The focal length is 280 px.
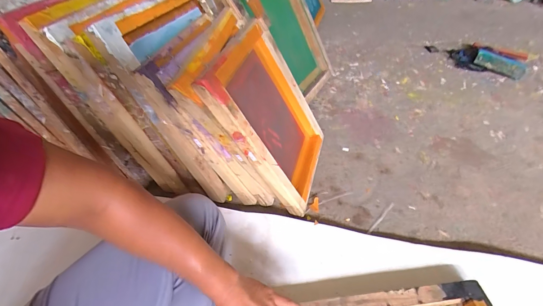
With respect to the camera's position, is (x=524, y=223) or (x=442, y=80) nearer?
(x=524, y=223)

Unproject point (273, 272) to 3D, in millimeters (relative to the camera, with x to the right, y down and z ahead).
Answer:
(5, 266, 616)

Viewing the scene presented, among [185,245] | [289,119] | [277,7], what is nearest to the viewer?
[185,245]

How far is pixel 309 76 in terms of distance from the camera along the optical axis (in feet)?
3.514

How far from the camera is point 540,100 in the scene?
3.140 feet

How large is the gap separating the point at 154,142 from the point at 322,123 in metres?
0.553

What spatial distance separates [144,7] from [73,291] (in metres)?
0.518

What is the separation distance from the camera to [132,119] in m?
0.611

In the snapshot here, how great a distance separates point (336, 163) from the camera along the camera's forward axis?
33.05 inches

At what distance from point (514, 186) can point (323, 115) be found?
0.572 meters

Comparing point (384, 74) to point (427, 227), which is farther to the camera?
point (384, 74)

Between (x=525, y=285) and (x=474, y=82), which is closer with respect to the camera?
(x=525, y=285)

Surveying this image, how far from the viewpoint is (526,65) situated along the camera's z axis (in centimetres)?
111.3

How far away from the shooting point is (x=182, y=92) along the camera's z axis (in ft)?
1.667

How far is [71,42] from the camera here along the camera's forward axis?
514 mm

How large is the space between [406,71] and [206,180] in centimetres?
95.4

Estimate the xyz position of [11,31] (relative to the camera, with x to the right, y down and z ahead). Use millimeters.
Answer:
(-466, -218, 497)

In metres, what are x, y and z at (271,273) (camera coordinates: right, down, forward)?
(0.000, 0.267, 0.616)

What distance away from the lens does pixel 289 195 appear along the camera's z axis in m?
0.671

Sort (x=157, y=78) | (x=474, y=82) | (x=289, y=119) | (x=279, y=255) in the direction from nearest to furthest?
(x=157, y=78) < (x=279, y=255) < (x=289, y=119) < (x=474, y=82)

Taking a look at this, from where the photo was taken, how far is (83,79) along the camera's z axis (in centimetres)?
54.9

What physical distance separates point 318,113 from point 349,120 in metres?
0.111

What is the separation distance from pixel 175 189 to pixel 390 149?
2.136 ft
